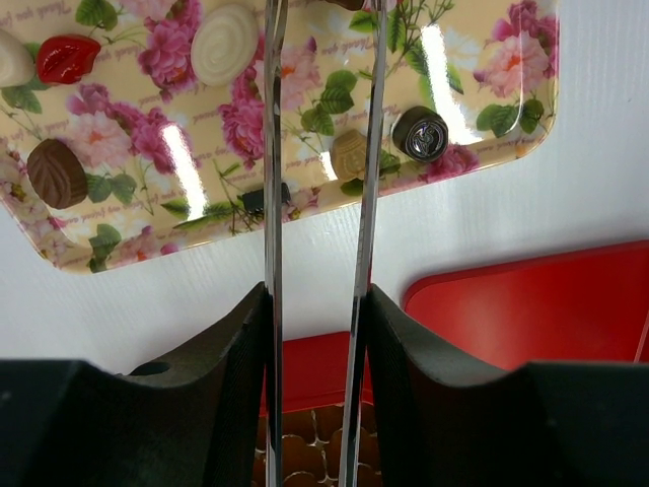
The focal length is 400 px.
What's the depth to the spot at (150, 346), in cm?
28.3cm
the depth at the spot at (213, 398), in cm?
6.4cm
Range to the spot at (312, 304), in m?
0.273m
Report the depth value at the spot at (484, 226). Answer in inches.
9.9in
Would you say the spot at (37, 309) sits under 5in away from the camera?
No
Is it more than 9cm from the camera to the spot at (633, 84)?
Yes
